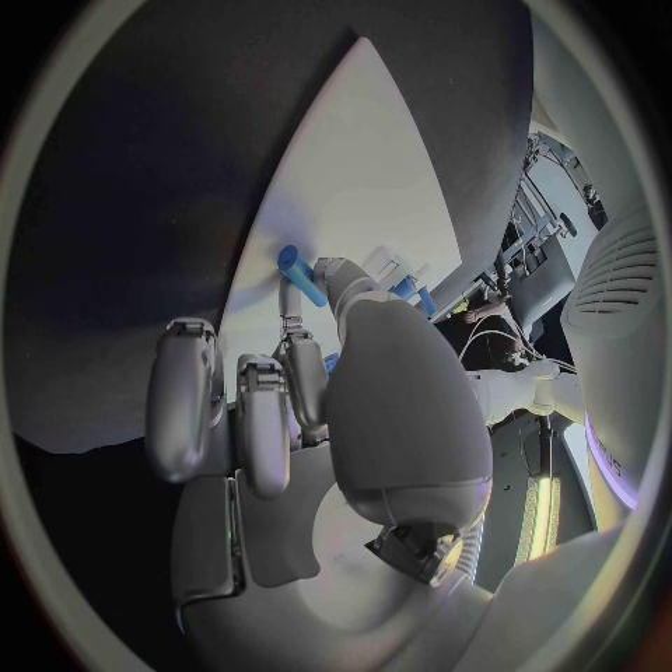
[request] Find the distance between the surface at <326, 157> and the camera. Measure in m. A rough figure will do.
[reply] 0.07
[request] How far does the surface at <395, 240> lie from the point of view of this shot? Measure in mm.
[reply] 155
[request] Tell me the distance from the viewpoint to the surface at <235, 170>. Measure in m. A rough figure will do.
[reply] 0.06
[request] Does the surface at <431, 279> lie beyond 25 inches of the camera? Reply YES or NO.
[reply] NO
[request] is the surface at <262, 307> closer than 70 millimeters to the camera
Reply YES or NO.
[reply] NO
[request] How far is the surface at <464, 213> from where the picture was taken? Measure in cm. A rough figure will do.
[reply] 17
